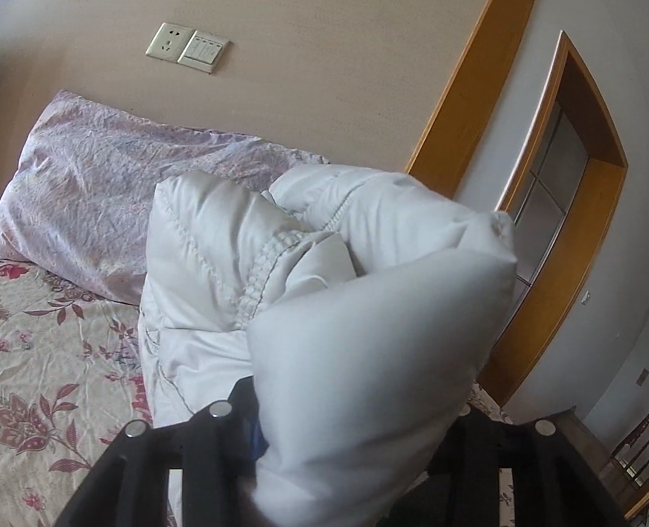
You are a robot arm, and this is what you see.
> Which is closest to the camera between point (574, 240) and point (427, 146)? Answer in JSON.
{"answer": "point (427, 146)"}
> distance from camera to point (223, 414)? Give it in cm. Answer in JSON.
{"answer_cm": 6.7}
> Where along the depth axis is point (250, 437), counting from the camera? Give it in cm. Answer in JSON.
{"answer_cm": 6.5}
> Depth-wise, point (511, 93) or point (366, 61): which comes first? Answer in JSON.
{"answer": "point (366, 61)"}
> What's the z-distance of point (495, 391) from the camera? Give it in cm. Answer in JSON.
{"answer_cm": 148.2}
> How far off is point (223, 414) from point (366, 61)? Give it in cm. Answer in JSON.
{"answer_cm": 71.9}
